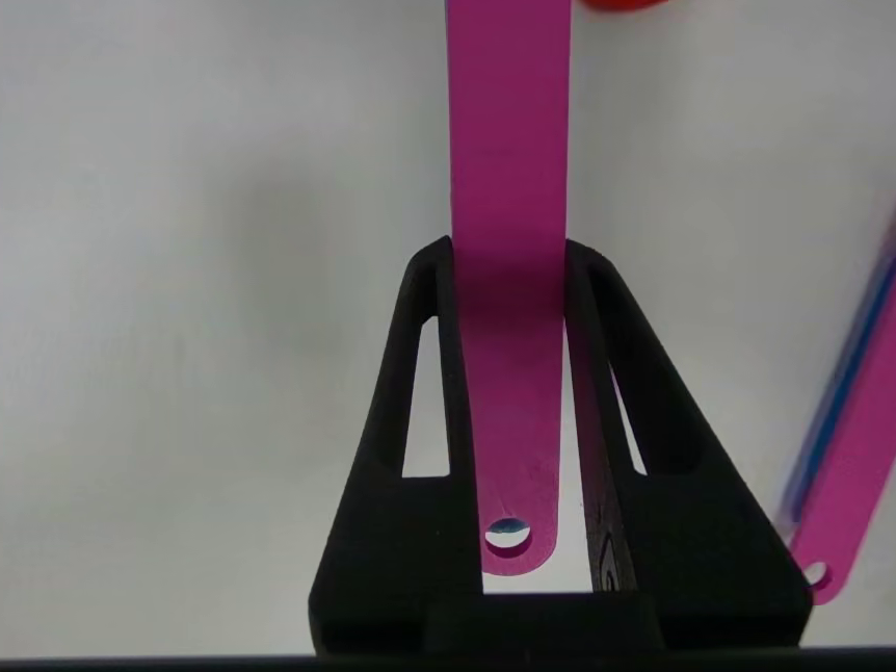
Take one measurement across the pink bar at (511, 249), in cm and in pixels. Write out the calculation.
Physical size ≈ 2.0 cm
Edge pixels: (453, 249), (564, 249)
Size in pixels = 564 − 453 = 111 px
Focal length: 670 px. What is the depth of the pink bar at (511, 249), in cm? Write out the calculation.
Depth = focal length × physical size / size in pixels = 670 × 2.0 / 111 = 12.1 cm
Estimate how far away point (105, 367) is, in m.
0.175
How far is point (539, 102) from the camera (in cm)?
11.5
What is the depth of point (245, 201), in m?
0.172
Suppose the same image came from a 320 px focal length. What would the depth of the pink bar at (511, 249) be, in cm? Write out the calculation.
Depth = focal length × physical size / size in pixels = 320 × 2.0 / 111 = 5.8 cm
